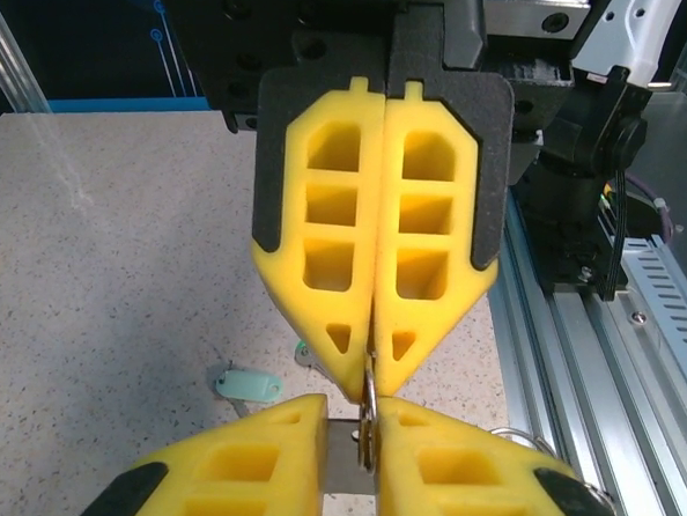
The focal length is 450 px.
What's the range from the camera to the spot at pixel 500,181? Answer in centimetres. Reply in plain English. Answer: From the lens, the spot at pixel 500,181 is about 9.0 centimetres away.
How far is the spot at pixel 648,72 located from the spot at pixel 500,181? Answer in centimetres. Reply in plain English. Answer: The actual distance between the spot at pixel 648,72 and the spot at pixel 500,181 is close to 31.7 centimetres.
What distance separates the spot at pixel 310,238 from the camera? Answer in centimetres. Reply in plain English. Answer: Looking through the camera, the spot at pixel 310,238 is about 9.0 centimetres away.
Distance of the spot at pixel 613,120 from the lens? Answer in centimetres. Reply in plain English. Answer: The spot at pixel 613,120 lies at roughly 32.8 centimetres from the camera.
How far does the camera sit from the spot at pixel 515,444? Answer in centimetres. Reply in plain English. Answer: As far as I can tell, the spot at pixel 515,444 is 7.0 centimetres from the camera.
depth of the spot at pixel 648,72 relative to the spot at pixel 282,109, how much more
Answer in centimetres. Reply in plain English. Answer: The extra depth of the spot at pixel 648,72 over the spot at pixel 282,109 is 22.6 centimetres.
Guess how far the spot at pixel 109,146 is from the lens. Answer in centimetres. Reply in plain English. Answer: The range from the camera to the spot at pixel 109,146 is 61.0 centimetres.
What distance separates the spot at pixel 282,109 from the spot at pixel 310,238? Answer in centimetres. Reply in plain English. Answer: Straight-line distance, the spot at pixel 282,109 to the spot at pixel 310,238: 2.7 centimetres.
